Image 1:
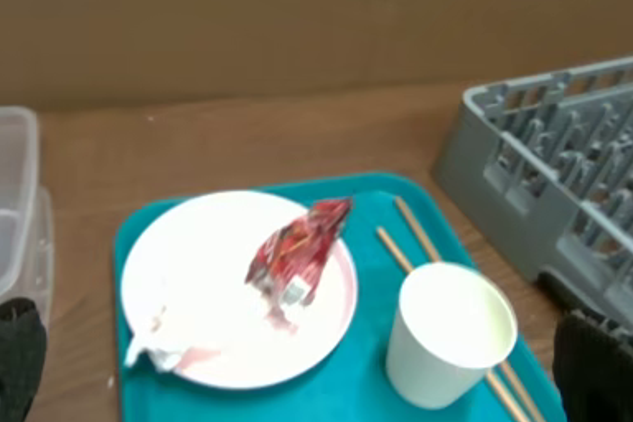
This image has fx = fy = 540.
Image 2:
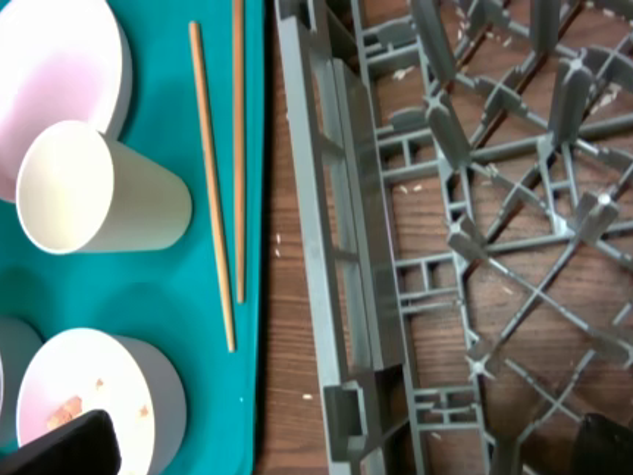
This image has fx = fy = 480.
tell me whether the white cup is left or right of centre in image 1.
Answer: right
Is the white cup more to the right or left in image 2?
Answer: left
